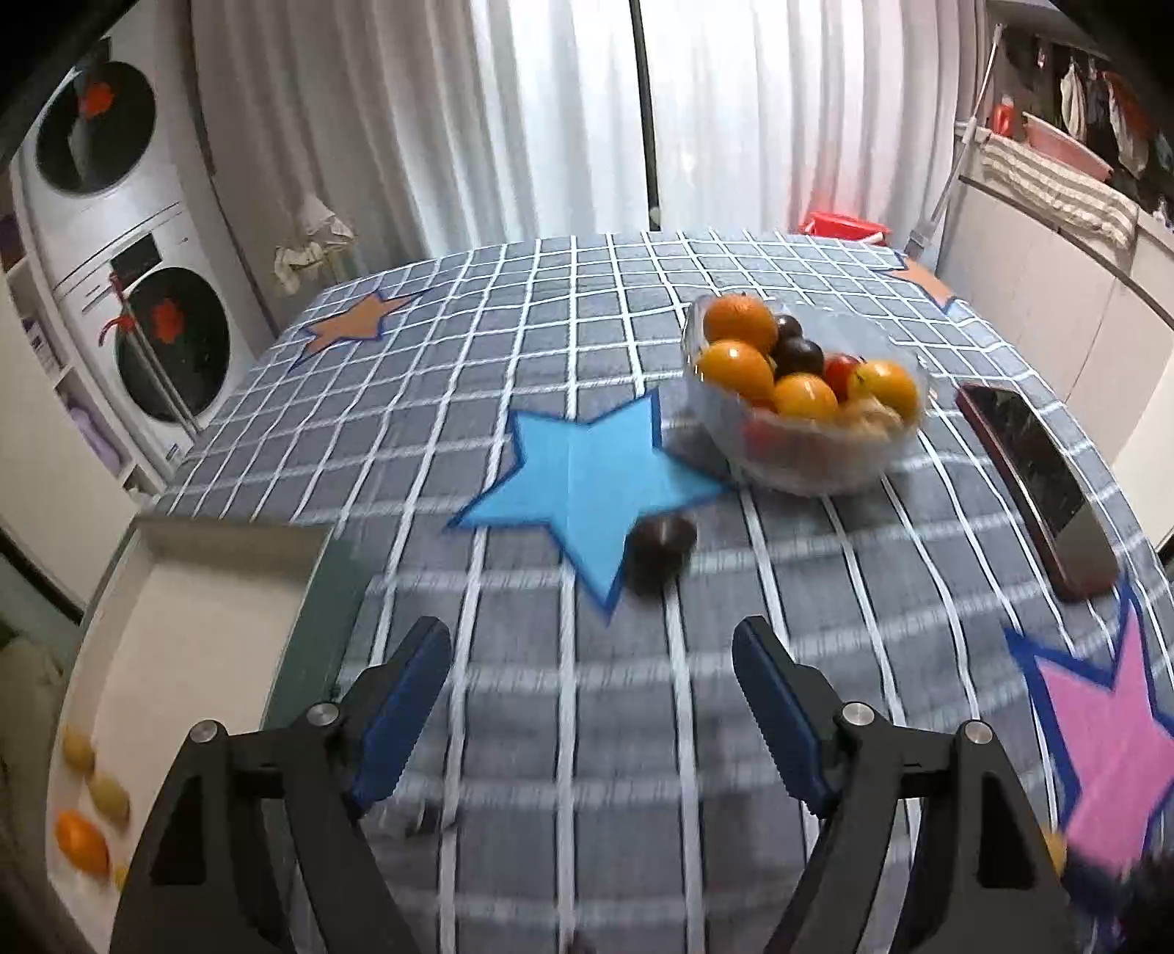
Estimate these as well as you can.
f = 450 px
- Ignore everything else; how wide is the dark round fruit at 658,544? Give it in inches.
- 0.9in
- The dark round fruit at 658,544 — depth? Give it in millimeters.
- 162mm
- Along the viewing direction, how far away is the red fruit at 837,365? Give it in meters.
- 0.189m
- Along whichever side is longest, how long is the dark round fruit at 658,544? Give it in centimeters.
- 3.3cm
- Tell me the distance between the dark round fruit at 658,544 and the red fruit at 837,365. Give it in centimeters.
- 12.7cm
